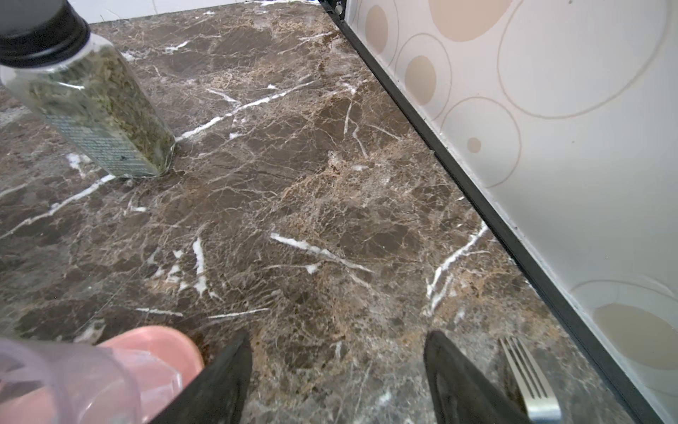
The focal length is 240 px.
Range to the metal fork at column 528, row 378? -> approximately 162 mm
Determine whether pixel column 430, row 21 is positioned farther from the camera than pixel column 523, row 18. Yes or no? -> yes
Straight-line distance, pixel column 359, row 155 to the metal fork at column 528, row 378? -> approximately 205 mm
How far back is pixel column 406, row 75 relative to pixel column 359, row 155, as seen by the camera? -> approximately 104 mm
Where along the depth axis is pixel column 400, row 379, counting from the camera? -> approximately 161 mm
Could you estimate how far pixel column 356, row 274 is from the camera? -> approximately 187 mm
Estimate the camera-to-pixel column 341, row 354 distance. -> approximately 163 mm
